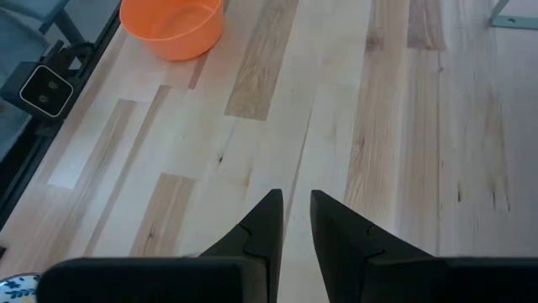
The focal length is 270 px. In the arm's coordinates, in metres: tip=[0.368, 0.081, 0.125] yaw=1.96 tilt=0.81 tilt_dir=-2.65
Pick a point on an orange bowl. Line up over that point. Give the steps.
Orange bowl: at (178, 25)
Going straight down, the gripper lands at: (298, 243)
Offset right in the image ≈ -0.141 m
Offset up in the image ≈ 0.268 m
Image right, in the arm's axes = (cos(yaw), sin(yaw)) = (cos(1.96), sin(1.96)) = (-0.379, 0.925)
Image up, in the arm's axes = (-sin(yaw), cos(yaw)) = (-0.925, -0.379)
Move = offset right · image right + offset up · image up = -0.141 · (-0.379, 0.925) + 0.268 · (-0.925, -0.379) = (-0.194, -0.232) m
Goal = tip + move = (0.368, 0.081) + (-0.194, -0.232) = (0.174, -0.151) m
Length of the move = √((-0.194)² + (-0.232)²) = 0.302 m
Lined up before moving (within 0.02 m)? 0.302 ≥ 0.02, so no
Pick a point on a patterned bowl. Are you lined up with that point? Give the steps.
Patterned bowl: at (18, 286)
Going straight down, the gripper lands at: (298, 243)
Offset right in the image ≈ -0.199 m
Offset up in the image ≈ -0.033 m
Image right, in the arm's axes = (cos(yaw), sin(yaw)) = (cos(1.96), sin(1.96)) = (-0.379, 0.925)
Image up, in the arm's axes = (-sin(yaw), cos(yaw)) = (-0.925, -0.379)
Move = offset right · image right + offset up · image up = -0.199 · (-0.379, 0.925) + (-0.033) · (-0.925, -0.379) = (0.106, -0.172) m
Goal = tip + move = (0.368, 0.081) + (0.106, -0.172) = (0.474, -0.091) m
Length of the move = √(0.106² + (-0.172)²) = 0.202 m
Lined up (within 0.02 m)? 0.202 ≥ 0.02, so no
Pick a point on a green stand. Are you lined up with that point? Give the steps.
Green stand: at (501, 21)
Going straight down, the gripper lands at: (298, 243)
Offset right in the image ≈ 0.231 m
Offset up in the image ≈ 0.228 m
Image right, in the arm's axes = (cos(yaw), sin(yaw)) = (cos(1.96), sin(1.96)) = (-0.379, 0.925)
Image up, in the arm's axes = (-sin(yaw), cos(yaw)) = (-0.925, -0.379)
Move = offset right · image right + offset up · image up = 0.231 · (-0.379, 0.925) + 0.228 · (-0.925, -0.379) = (-0.298, 0.127) m
Goal = tip + move = (0.368, 0.081) + (-0.298, 0.127) = (0.070, 0.208) m
Length of the move = √((-0.298)² + 0.127²) = 0.324 m
Lined up (within 0.02 m)? 0.324 ≥ 0.02, so no
